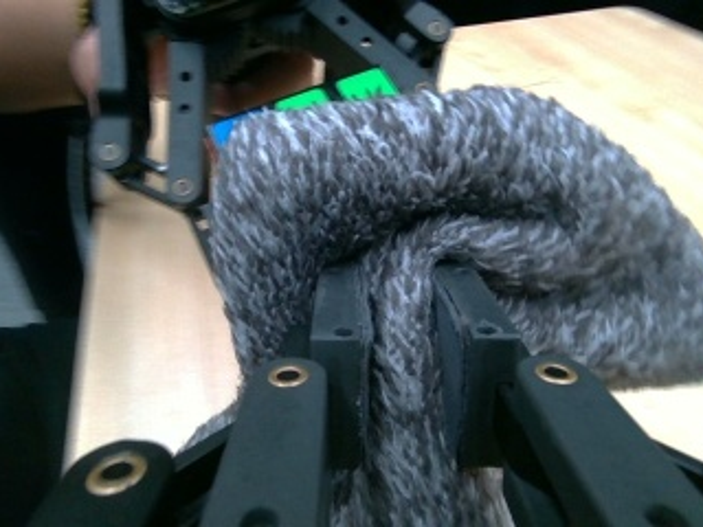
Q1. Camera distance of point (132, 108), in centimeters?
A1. 13.8

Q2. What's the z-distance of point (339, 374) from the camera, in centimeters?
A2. 7.4

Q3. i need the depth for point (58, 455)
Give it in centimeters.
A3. 23.5

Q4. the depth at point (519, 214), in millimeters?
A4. 94

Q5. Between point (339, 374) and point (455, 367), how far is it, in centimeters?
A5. 2.0

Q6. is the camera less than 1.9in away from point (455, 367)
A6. No.

